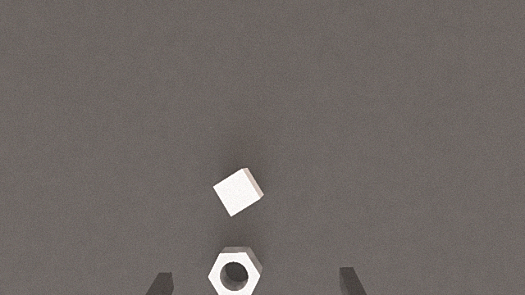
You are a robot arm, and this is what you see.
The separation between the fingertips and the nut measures 140 millimetres.
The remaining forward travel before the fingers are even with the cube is 112 millimetres.
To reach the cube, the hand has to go left.
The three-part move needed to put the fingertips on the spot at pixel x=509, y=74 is 210 millimetres right, 87 millimetres up and 151 millimetres forward.
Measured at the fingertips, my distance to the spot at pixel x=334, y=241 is 145 millimetres.
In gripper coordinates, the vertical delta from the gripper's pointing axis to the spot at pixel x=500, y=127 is 44 millimetres up.
